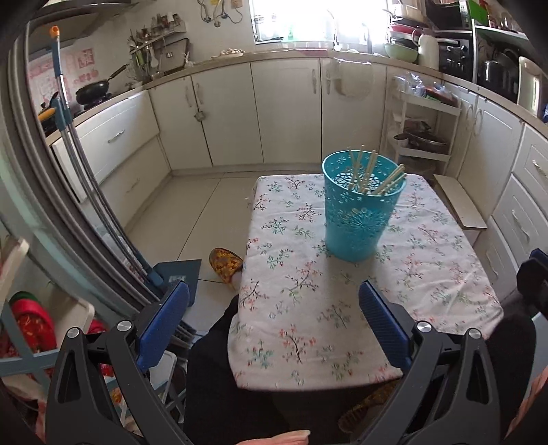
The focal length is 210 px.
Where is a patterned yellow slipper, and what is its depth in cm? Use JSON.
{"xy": [225, 262], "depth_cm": 75.3}
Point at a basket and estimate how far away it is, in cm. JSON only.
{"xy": [356, 218], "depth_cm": 27.3}
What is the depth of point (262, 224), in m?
0.44
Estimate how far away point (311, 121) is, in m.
1.08
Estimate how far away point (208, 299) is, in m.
0.78
